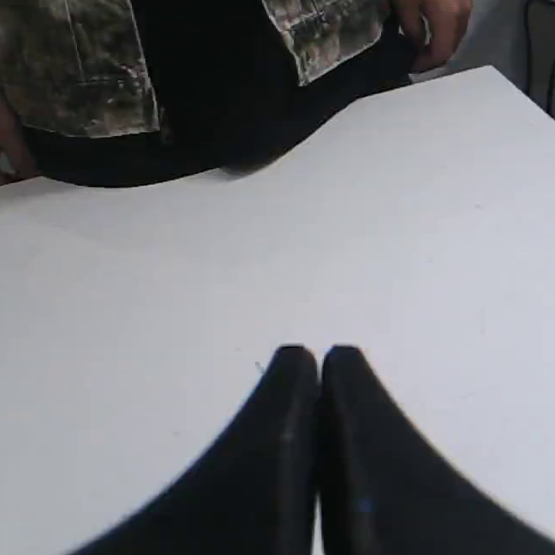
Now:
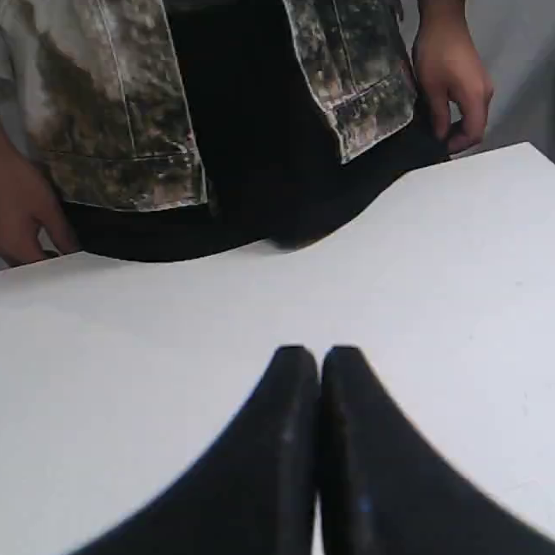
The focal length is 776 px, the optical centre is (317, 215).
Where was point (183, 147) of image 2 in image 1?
[133, 72]
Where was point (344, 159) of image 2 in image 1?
[302, 82]
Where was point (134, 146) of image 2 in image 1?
[81, 70]
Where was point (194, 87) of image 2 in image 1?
[144, 10]
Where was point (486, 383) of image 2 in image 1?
[438, 303]
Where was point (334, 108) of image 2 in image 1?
[292, 28]
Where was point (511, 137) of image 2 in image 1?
[475, 61]
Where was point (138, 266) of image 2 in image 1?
[91, 193]
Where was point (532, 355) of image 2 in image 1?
[483, 275]
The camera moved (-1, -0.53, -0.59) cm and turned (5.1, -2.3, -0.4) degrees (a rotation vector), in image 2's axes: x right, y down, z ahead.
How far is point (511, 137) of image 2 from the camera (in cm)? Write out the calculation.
Match in image 1: (475, 61)
Lens distortion: small
Corrected for the turn = (475, 61) rotated by (-5.1, 2.3, 0.4) degrees = (506, 132)
Shift in x = 506 − 511 = -5 px, too small to triangulate
Estimated depth ≈ 138.8 cm
